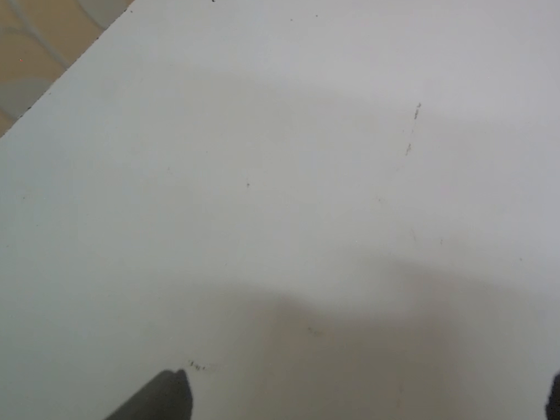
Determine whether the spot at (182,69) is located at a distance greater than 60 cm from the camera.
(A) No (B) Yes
(A) No
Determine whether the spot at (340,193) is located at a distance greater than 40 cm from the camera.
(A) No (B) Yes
(A) No
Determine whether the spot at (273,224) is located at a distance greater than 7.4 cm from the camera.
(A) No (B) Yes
(B) Yes
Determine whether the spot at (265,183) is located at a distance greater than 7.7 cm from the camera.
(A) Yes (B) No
(A) Yes
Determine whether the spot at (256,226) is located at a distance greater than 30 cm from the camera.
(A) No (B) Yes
(A) No
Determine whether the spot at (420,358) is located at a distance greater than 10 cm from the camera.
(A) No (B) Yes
(B) Yes
